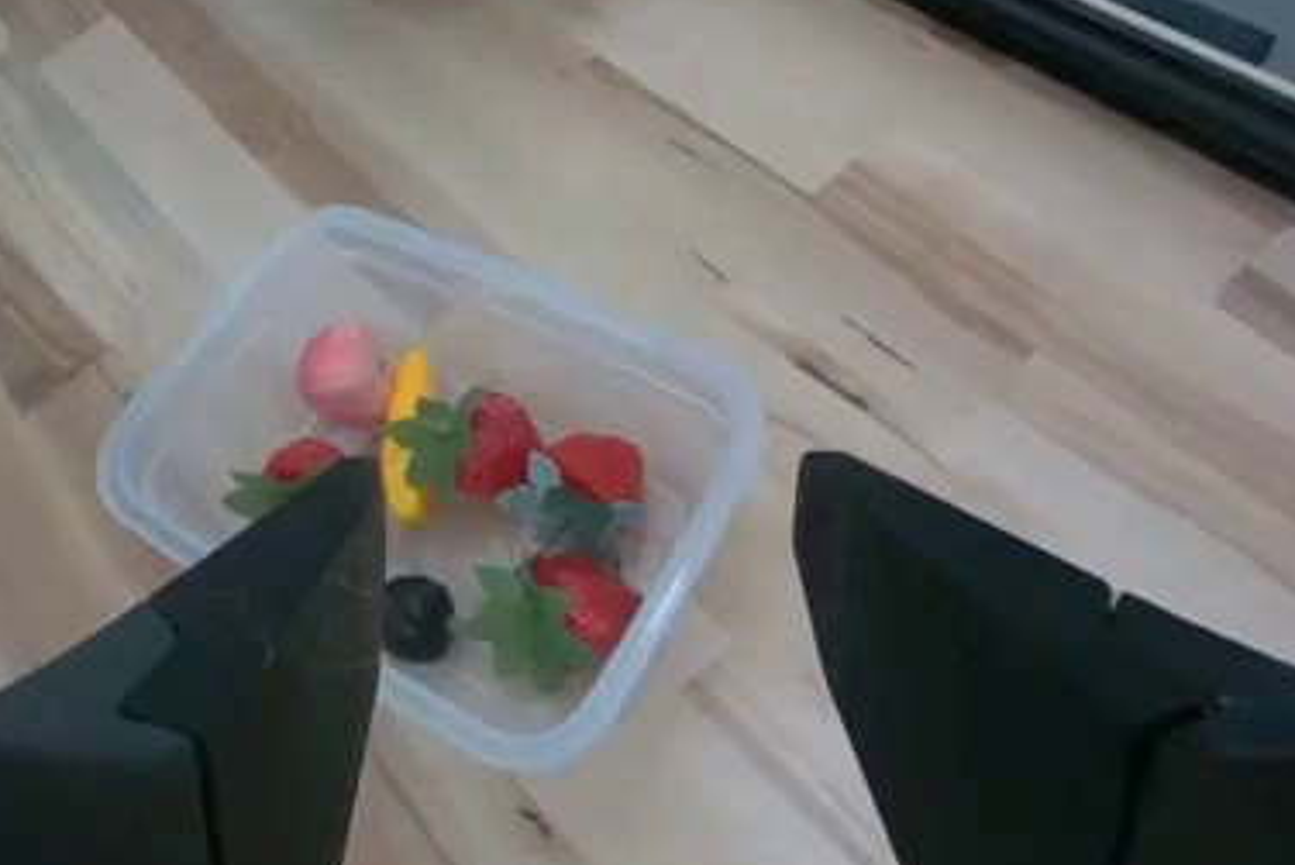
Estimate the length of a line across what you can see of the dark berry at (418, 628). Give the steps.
Physical size: about 2.4 cm
Edge pixels: (418, 577), (418, 663)
Size in the image = 663 - 577 = 86 px
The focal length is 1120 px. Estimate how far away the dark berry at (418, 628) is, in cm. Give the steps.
Depth = focal length * physical size / size in the image = 1120 * 2.4 / 86 = 31.3 cm
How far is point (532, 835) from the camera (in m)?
0.296
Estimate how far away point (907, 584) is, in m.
0.081
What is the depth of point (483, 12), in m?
0.490
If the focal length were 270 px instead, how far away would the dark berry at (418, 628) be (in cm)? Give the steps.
Depth = focal length * physical size / size in the image = 270 * 2.4 / 86 = 7.5 cm
